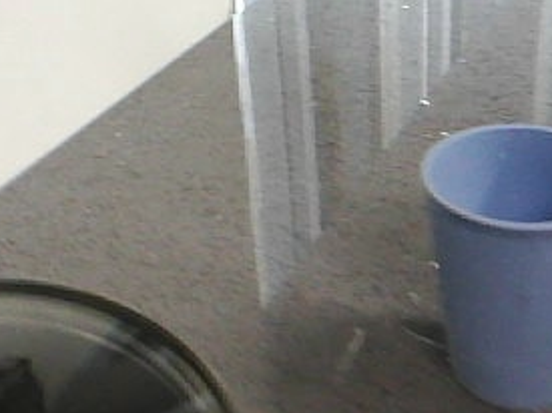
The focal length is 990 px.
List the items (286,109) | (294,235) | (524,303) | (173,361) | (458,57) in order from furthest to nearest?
1. (458,57)
2. (286,109)
3. (294,235)
4. (524,303)
5. (173,361)

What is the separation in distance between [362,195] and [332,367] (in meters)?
0.155

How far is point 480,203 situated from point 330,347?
4.20 inches

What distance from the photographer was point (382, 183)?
0.613 meters

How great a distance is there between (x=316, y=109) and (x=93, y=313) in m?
0.440

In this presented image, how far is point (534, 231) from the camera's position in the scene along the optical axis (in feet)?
1.231

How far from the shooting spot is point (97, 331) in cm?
26.9

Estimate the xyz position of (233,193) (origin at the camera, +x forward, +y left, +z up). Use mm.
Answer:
(614, 26, 8)

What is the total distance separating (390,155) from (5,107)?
0.245 meters

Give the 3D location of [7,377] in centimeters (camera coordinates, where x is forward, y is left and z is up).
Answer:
(10.2, 2.7, -1.7)

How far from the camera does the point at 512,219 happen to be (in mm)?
446

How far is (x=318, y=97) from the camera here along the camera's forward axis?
28.06 inches

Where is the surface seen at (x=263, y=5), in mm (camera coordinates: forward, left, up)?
(872, 11, 179)

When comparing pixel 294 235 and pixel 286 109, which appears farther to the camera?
pixel 286 109

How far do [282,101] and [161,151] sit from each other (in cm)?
10.3

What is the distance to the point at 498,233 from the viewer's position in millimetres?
380

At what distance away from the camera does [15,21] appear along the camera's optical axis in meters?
0.614

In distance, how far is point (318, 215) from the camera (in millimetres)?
588

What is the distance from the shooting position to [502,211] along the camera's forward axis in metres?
0.445

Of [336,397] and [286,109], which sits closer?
[336,397]

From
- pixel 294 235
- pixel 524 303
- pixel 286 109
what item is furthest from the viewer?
pixel 286 109

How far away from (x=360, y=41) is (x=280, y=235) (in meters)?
0.275
